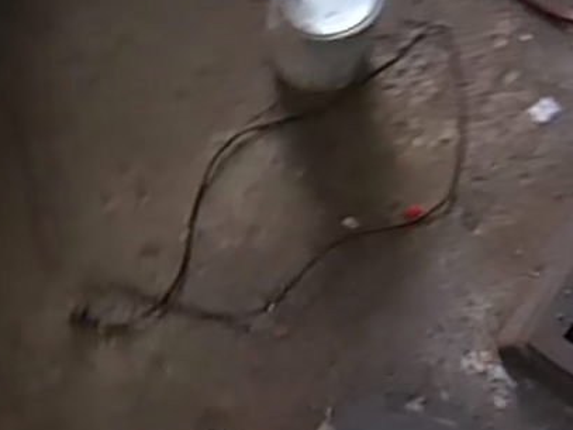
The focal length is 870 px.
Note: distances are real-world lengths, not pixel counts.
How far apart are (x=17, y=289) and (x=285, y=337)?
0.44 m

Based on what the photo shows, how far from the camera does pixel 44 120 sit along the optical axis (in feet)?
4.80

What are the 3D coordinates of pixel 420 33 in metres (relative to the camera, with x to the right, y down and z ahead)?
(0.226, -0.306, 1.467)

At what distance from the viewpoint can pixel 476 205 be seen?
4.667 feet

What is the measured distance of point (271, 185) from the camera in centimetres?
142.6

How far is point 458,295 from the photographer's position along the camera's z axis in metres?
1.39

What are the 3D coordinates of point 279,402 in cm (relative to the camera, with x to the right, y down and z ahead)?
(-1.1, 28.8, 135.2)

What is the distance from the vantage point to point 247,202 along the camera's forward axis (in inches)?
56.00

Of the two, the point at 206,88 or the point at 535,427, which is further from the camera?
the point at 206,88

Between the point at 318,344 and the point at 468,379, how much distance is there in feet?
0.78

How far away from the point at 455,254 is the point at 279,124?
0.36 metres

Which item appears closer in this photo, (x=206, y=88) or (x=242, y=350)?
(x=242, y=350)

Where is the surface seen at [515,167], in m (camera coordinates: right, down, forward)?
(0.379, -0.079, 1.439)

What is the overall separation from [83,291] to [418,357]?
1.780ft

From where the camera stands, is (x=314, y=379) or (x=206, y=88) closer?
(x=314, y=379)

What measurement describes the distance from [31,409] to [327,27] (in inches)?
29.49

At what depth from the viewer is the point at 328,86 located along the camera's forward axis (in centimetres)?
144.7

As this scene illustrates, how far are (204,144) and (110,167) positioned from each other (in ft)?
0.52

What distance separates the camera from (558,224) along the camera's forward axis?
1409mm

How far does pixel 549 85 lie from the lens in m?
1.48

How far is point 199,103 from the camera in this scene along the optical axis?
149.7cm
